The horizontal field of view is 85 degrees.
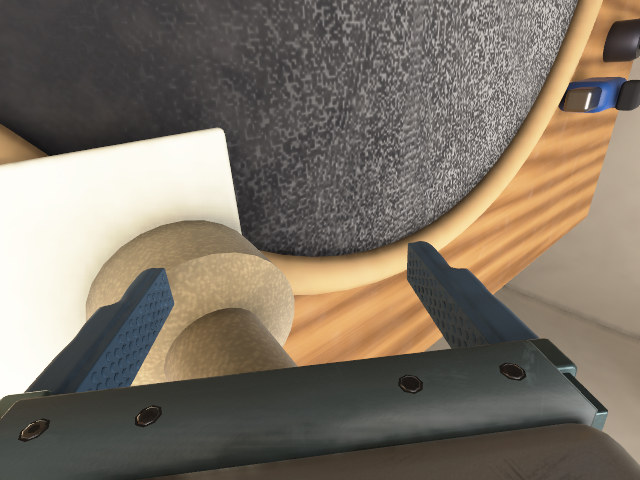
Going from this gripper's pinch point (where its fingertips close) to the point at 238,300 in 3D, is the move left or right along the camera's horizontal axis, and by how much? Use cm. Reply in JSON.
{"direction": "left", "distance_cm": 3.3}

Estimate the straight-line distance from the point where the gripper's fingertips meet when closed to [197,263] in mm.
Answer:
55

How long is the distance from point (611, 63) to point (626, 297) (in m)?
1.949

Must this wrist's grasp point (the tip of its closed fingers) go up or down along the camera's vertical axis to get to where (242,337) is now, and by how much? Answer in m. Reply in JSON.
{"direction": "down", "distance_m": 0.034}

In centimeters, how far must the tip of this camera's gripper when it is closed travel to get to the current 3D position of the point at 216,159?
10.1

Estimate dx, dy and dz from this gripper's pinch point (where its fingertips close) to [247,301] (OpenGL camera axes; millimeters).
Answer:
(-29, -21, -42)

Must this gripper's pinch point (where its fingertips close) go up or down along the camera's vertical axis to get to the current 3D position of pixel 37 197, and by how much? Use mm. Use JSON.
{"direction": "up", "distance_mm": 37}

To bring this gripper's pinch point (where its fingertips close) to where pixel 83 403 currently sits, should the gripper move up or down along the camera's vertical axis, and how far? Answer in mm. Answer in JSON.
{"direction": "down", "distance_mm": 17}

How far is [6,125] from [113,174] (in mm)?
62

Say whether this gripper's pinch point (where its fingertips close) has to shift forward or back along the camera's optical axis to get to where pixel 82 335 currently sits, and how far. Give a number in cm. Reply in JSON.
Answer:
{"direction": "back", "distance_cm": 5.1}

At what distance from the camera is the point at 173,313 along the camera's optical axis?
0.593 ft

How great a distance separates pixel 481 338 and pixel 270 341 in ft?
0.370

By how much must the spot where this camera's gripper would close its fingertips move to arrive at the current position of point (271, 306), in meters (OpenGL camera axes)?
(-0.017, -0.027, -0.059)

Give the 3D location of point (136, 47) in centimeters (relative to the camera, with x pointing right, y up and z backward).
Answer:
(-11.3, 11.8, -21.3)

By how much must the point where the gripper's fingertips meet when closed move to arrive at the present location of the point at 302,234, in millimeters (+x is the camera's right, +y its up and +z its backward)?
(-4, 21, -184)

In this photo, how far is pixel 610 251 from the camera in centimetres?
212.1

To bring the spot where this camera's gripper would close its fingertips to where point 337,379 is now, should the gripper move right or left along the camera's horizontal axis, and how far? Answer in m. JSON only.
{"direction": "right", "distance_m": 0.017}

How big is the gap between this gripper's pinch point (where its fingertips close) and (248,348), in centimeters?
4.3

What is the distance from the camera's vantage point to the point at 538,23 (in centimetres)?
51.5

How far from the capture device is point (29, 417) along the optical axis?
67mm
